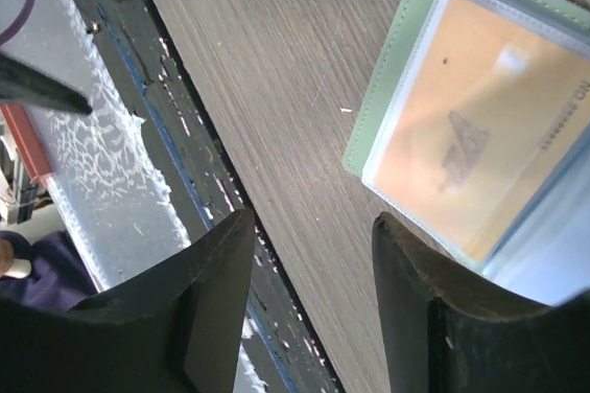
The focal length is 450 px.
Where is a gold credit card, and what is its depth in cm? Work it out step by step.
Pixel: (508, 96)
Opposite edges: (409, 95), (552, 170)
Size in the image = √((552 - 409)² + (170 - 95)²) = 161 px
Real size ≈ 5.3 cm
Distance = focal length × real size / size in the image = 450 × 5.3 / 161 = 14.8 cm
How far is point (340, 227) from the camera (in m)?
0.241
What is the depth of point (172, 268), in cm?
9.4
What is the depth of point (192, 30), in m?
0.277
